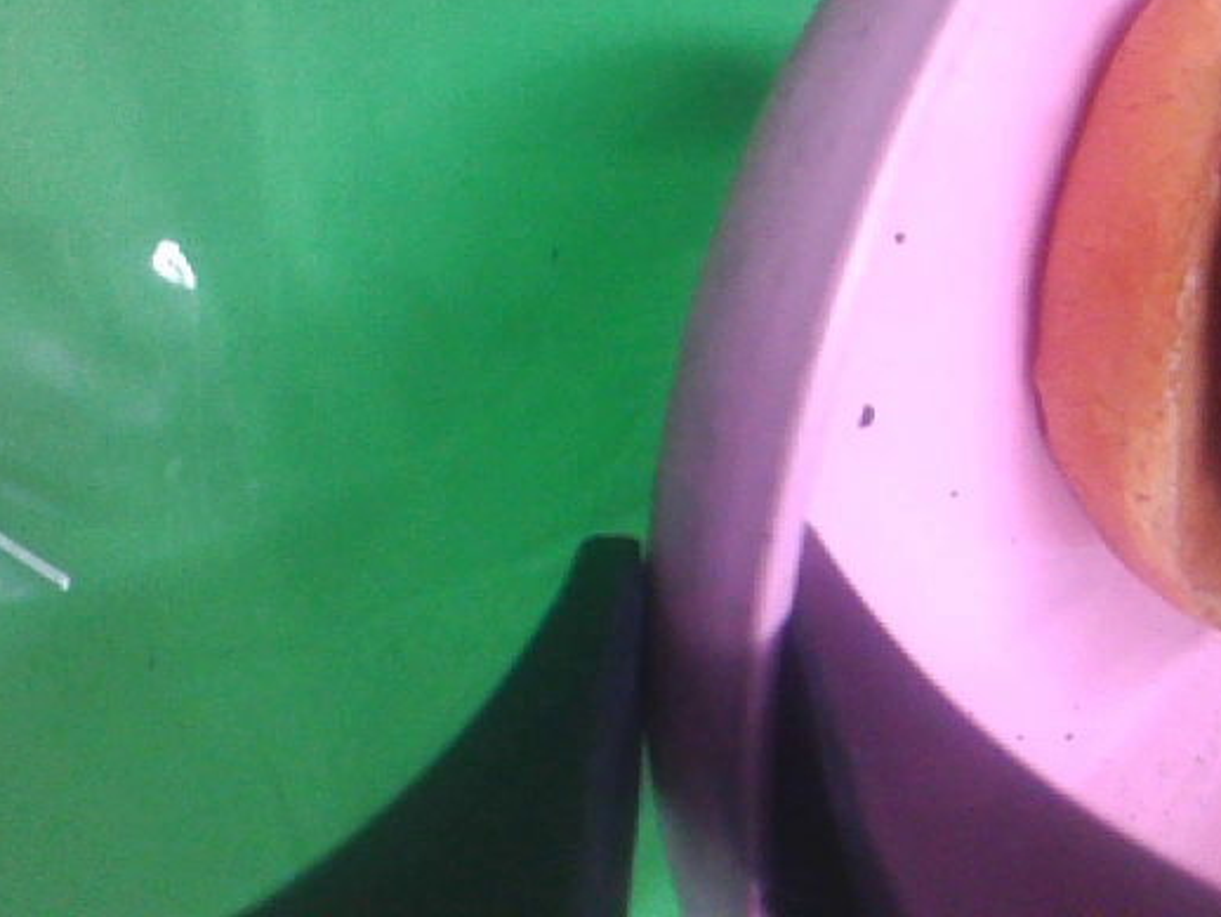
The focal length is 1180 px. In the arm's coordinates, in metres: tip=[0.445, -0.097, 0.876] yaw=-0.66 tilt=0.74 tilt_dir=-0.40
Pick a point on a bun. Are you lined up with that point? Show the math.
Bun: pixel (1156, 338)
Going straight down, the gripper lands at: (205, 385)
Error right in the image ≈ 0.070 m
Error up in the image ≈ 0.023 m
Image right, in the arm's axes = (cos(yaw), sin(yaw)) = (cos(-0.66), sin(-0.66)) = (0.790, -0.613)
Image up, in the arm's axes = (-sin(yaw), cos(yaw)) = (0.613, 0.790)
Move = error right · image right + error up · image up = 0.070 · (0.790, -0.613) + 0.023 · (0.613, 0.790) = (0.069, -0.025) m
Target = tip + move = (0.445, -0.097) + (0.069, -0.025) = (0.514, -0.122) m
Length of the move = √(0.069² + (-0.025)²) = 0.073 m
Lined up (within 0.02 m)? 0.073 ≥ 0.02, so no
